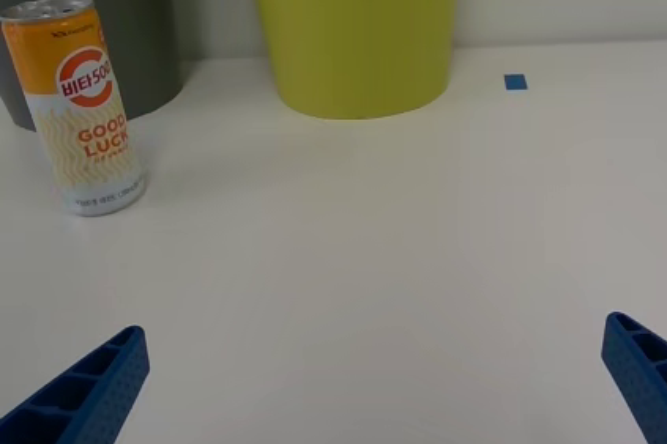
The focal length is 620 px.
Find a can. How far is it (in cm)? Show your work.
Position in the image: (62, 60)
Endpoints: (43, 0), (107, 211)
Apparent span = sqrt((107 - 43)^2 + (211 - 0)^2) = 220 px
Actual span ≈ 13.8 cm
Distance from the camera = focal length * actual span / apparent span = 620 * 13.8 / 220 = 38.9 cm
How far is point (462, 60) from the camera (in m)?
0.635
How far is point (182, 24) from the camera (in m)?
0.680
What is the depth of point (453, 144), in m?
0.473
